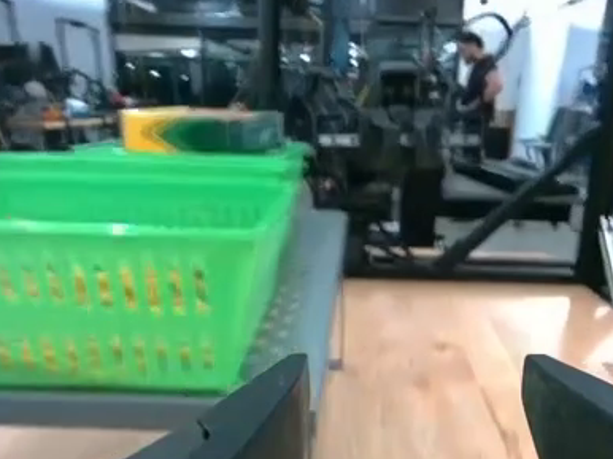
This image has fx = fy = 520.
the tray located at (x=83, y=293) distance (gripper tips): 10.5 cm.
